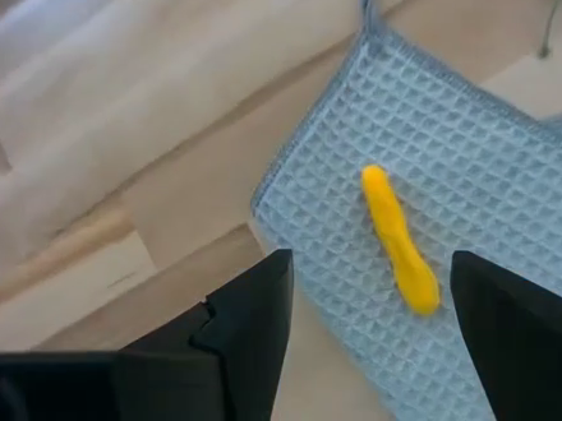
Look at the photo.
[request] The yellow-orange stick, relative to the gripper: left side or right side?
[reply] Right.
[request] find the forward offset of the yellow-orange stick from the fingertips along the approach axis
[reply] 99 mm.
